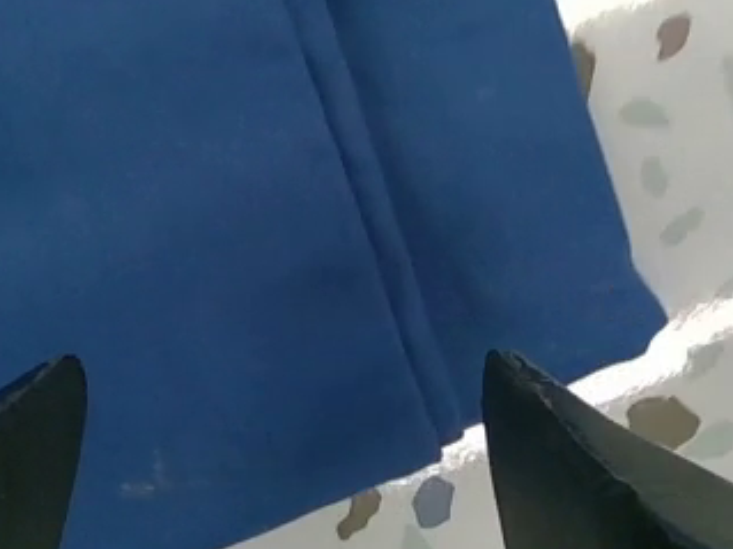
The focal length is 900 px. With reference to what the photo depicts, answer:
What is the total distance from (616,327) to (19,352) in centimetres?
14.9

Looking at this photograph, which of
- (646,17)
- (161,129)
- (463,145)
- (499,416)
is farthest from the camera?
(646,17)

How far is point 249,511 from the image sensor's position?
0.696 ft

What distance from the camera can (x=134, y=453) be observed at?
0.208 metres

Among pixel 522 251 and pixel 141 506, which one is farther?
pixel 522 251

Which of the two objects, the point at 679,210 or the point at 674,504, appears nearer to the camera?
the point at 674,504

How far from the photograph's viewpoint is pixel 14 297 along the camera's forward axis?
0.205 metres

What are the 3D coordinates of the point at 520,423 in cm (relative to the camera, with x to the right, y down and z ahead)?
(2.1, 2.0, 12.4)

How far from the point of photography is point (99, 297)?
8.04 inches

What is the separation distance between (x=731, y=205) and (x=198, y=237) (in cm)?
15.5

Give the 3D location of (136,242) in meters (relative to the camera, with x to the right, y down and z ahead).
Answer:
(-0.052, -0.007, 0.202)

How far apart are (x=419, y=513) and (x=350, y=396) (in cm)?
7.7

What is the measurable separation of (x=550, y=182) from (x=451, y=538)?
0.110 metres

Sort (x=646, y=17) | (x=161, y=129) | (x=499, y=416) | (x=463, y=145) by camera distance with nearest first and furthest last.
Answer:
(x=499, y=416), (x=161, y=129), (x=463, y=145), (x=646, y=17)

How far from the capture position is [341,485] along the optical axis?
0.698 feet

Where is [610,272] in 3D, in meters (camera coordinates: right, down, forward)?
(0.064, -0.001, 0.239)

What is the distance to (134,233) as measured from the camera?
0.662ft

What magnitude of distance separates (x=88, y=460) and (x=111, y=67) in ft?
0.296

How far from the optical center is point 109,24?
190 millimetres

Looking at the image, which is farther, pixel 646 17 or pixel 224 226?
pixel 646 17

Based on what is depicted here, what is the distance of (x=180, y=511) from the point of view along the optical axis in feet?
0.691

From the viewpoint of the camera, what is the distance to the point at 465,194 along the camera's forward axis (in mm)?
225

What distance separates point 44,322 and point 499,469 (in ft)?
0.388
